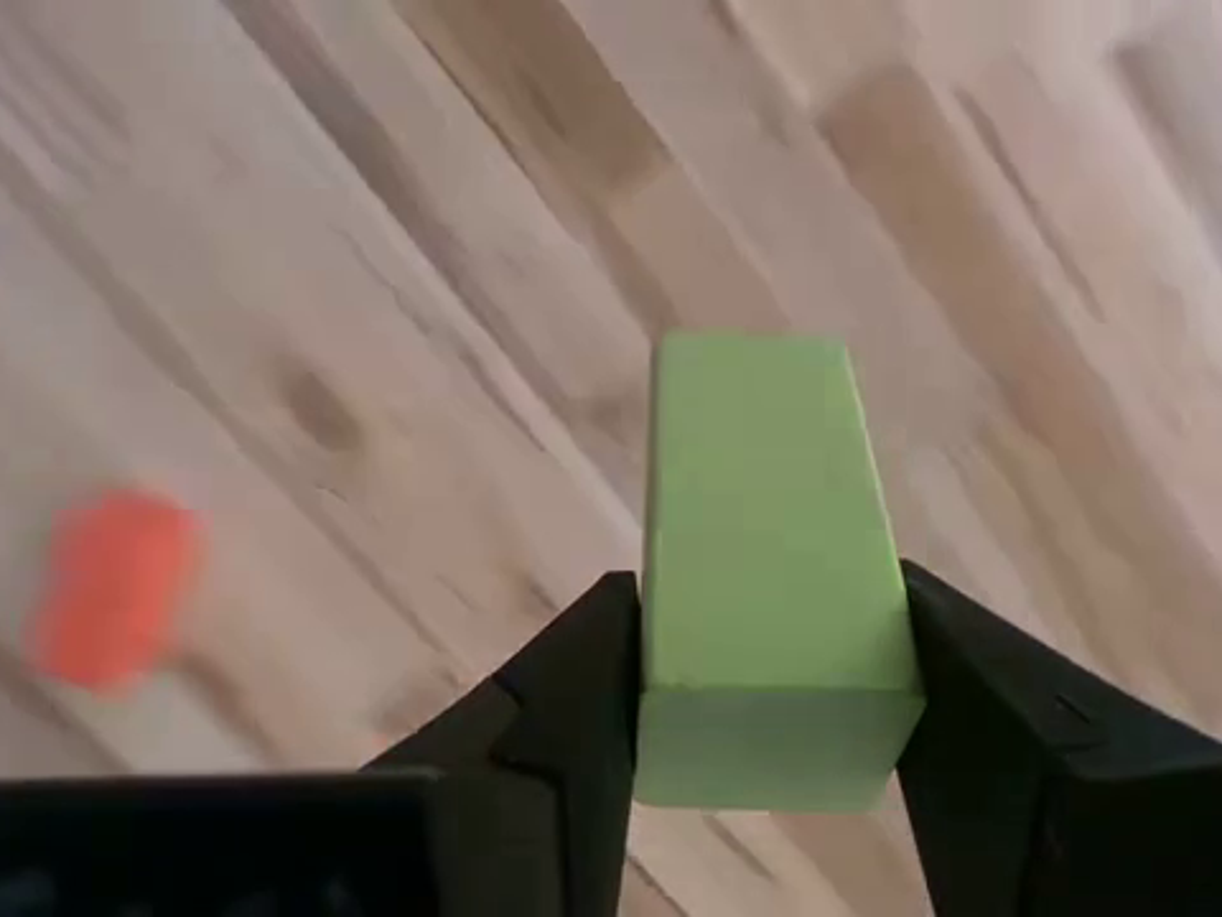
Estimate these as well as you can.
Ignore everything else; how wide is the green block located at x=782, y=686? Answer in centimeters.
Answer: I'd put it at 2.9 centimeters.
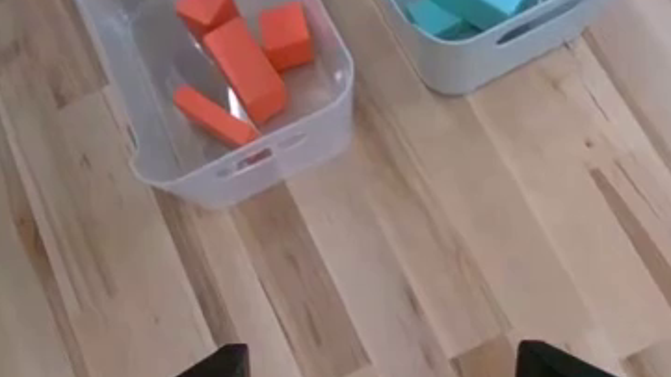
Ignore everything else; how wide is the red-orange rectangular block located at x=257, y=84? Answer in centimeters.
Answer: I'd put it at 3.0 centimeters.
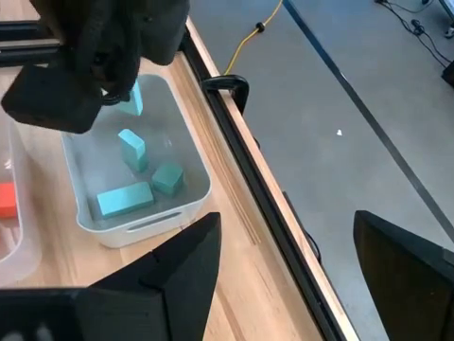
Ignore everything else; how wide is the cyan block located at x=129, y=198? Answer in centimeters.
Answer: I'd put it at 3.1 centimeters.
